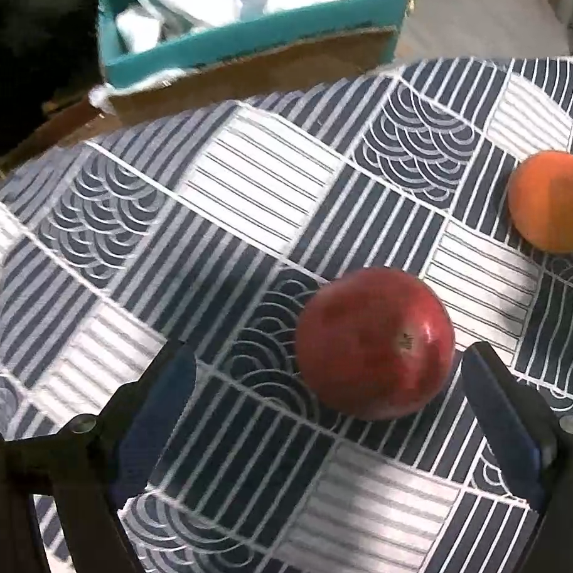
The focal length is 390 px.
Input: Not the length, the width: how wide is the apple? Use inches. Number only.
Output: 2.6
Input: What distance separates the worktop seen at (x=229, y=168) from the apple seen at (x=374, y=342)? Use inches. Number only.
Output: 5.3
Input: Give me the range from the camera to the worktop. Use inches. Number only.
Output: 8.7
